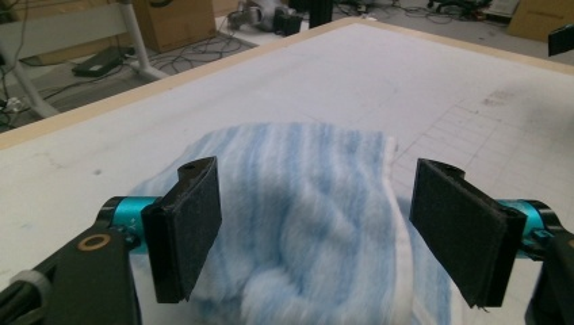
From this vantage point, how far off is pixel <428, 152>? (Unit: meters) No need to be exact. The depth of pixel <428, 152> is 0.27 meters.
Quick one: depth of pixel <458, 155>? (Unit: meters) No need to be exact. Looking through the camera, pixel <458, 155> is about 0.27 meters away.
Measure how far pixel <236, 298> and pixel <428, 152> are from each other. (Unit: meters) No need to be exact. Pixel <236, 298> and pixel <428, 152> are 0.22 meters apart.
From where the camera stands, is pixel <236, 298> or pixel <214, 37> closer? Of pixel <236, 298> and pixel <214, 37>, the one in front from the camera's view is pixel <236, 298>.
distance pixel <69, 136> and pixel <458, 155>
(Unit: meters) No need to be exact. Measured point to point, pixel <69, 136> and pixel <458, 155> are 0.37 meters apart.
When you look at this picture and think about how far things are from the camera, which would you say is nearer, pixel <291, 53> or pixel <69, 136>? In the comparison between pixel <291, 53> and pixel <69, 136>, the closer to the camera is pixel <69, 136>.
